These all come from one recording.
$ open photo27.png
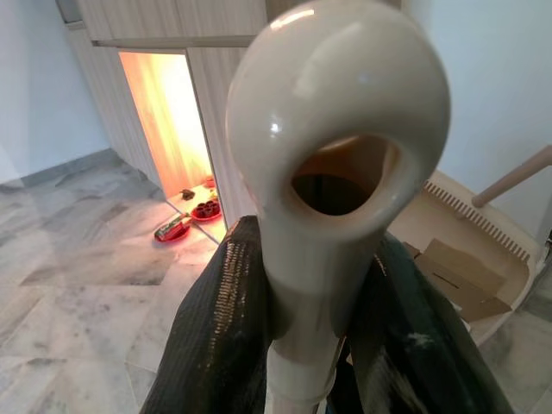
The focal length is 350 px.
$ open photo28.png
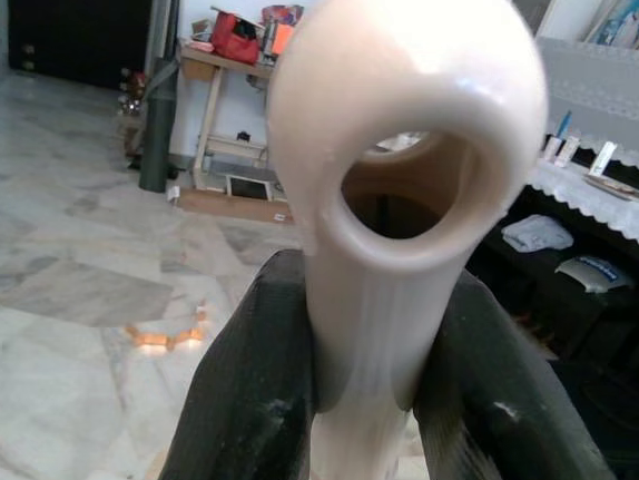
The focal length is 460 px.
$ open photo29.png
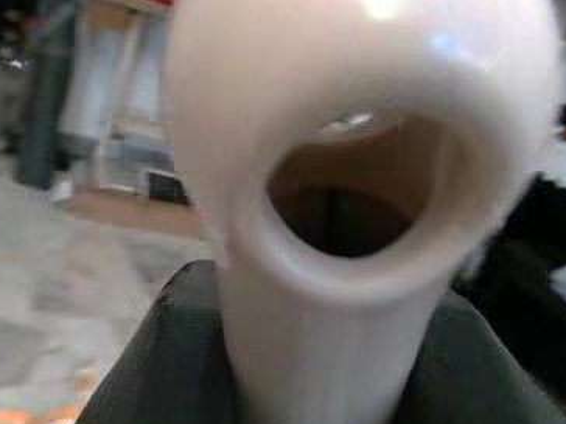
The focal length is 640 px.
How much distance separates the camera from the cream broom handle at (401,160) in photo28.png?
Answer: 62 mm
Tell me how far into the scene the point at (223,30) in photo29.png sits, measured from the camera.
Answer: 62 mm
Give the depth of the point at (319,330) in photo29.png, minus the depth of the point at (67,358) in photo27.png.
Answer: -947 mm
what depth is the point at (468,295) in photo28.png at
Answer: 72 mm
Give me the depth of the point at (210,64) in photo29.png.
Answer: 63 mm
